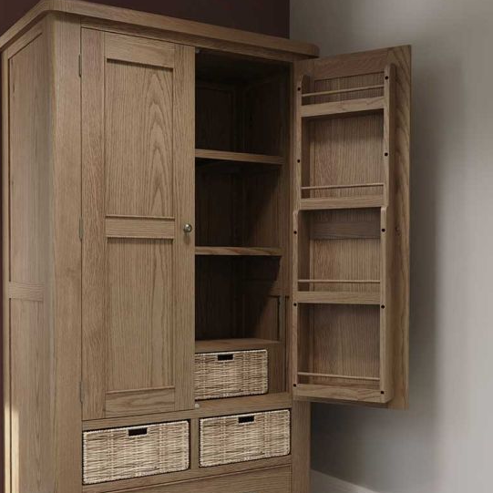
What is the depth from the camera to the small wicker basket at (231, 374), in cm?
300.2
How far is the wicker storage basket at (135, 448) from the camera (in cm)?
272.1
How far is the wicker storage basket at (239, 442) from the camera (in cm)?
295.7
